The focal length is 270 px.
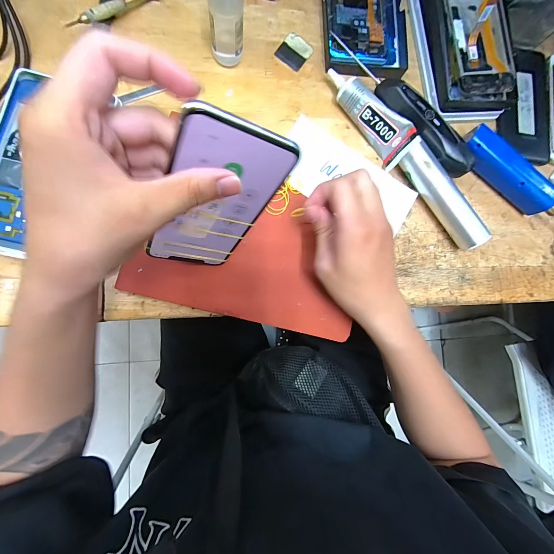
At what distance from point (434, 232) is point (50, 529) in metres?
0.453

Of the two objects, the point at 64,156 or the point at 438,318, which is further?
the point at 438,318

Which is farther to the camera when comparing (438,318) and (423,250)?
(438,318)

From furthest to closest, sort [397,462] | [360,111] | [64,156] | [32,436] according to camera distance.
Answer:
[360,111] > [397,462] > [32,436] > [64,156]

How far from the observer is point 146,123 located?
0.511 feet

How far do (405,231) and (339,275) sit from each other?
0.145 m

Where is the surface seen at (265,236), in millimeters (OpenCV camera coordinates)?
(-12, -44, 289)

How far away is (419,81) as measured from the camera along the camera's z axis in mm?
349

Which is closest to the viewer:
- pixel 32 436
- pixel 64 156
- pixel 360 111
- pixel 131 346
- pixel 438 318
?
pixel 64 156

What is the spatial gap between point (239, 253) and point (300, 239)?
71 millimetres

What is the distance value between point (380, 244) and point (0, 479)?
363mm

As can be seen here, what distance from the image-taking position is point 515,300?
1.121ft

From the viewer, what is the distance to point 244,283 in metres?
0.281

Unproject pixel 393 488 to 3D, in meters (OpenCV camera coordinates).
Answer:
(0.107, 0.196, 0.247)

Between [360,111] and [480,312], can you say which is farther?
[480,312]

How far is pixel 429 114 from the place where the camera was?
0.999 feet

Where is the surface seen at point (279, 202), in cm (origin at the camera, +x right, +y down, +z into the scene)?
(0.2, -8.3, 29.8)

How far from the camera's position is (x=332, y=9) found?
0.323 meters

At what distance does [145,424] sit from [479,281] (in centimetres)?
55.7

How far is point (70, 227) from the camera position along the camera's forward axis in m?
0.138

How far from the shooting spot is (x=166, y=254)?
250 millimetres

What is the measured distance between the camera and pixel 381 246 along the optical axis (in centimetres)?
23.4

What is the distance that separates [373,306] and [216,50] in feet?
1.049
